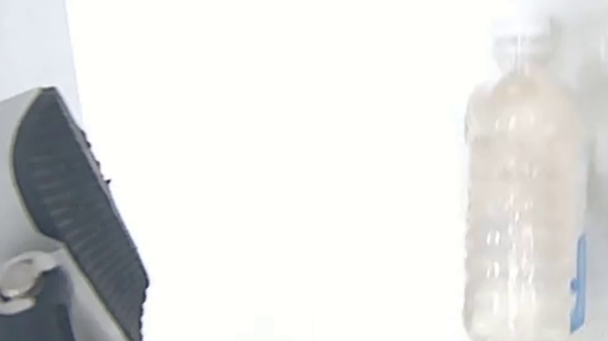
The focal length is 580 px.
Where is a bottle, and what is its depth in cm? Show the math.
Pixel: (526, 194)
Edges: (467, 197), (584, 199)
Apparent span = √((584 − 467)² + (199 − 197)²) = 117 px
True span ≈ 6.3 cm
Distance = focal length × true span ÷ apparent span = 580 × 6.3 ÷ 117 = 31.2 cm
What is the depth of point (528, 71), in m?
0.320
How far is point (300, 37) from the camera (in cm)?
35.4
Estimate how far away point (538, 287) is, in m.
0.327
